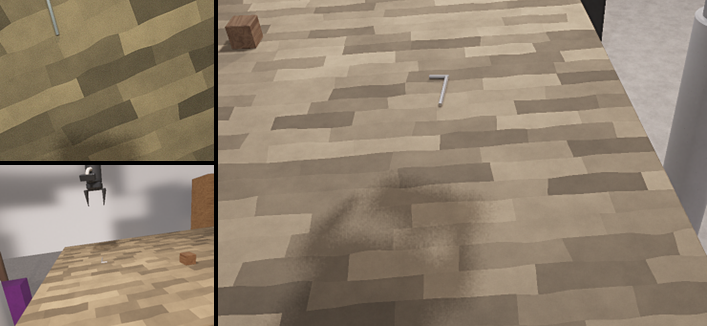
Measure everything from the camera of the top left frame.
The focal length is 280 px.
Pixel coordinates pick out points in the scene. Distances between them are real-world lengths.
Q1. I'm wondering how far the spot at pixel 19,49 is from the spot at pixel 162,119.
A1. 22 cm

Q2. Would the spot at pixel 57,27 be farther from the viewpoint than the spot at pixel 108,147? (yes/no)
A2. No

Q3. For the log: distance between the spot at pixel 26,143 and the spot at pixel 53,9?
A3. 19 cm

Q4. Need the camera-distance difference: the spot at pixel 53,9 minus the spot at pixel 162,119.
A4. -8 cm

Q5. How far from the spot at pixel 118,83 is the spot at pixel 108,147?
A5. 10 cm

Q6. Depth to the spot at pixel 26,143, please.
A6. 39 cm

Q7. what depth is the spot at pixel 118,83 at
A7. 38 cm

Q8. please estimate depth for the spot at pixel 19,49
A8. 34 cm

